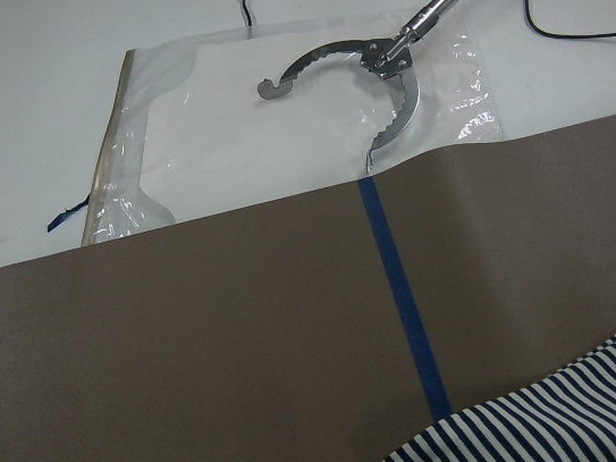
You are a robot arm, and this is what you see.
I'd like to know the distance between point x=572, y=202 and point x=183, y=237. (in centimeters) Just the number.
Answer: 23.4
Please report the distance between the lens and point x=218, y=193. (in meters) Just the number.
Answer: 0.465
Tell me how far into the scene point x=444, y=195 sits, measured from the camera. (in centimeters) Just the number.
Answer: 31.8
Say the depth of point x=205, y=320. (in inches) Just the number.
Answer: 11.9
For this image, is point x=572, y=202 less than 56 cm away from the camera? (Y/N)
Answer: Y.
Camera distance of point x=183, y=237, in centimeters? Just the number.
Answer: 33.3
